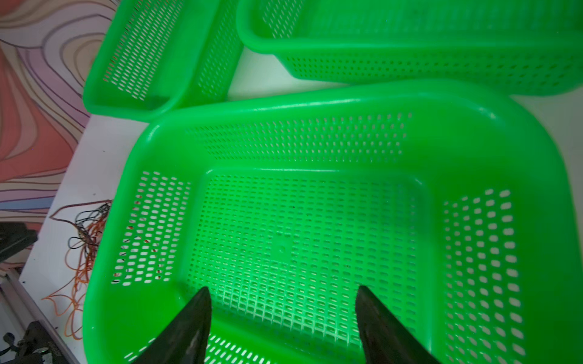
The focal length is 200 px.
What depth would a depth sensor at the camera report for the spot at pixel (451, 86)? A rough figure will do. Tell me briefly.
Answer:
That's 14 cm.
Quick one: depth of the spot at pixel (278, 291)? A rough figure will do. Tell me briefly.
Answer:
24 cm, roughly.
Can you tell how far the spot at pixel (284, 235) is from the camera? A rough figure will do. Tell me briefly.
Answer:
I'd estimate 25 cm.
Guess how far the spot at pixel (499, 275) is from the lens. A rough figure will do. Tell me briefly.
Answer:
It's about 14 cm away.
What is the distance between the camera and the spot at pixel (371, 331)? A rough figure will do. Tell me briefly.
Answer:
Its depth is about 8 cm.
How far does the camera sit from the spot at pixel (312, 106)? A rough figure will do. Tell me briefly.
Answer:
About 18 cm from the camera.
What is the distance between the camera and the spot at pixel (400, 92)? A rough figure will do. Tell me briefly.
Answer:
That's 15 cm.
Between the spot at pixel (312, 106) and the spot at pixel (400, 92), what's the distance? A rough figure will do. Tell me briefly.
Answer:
I get 7 cm.
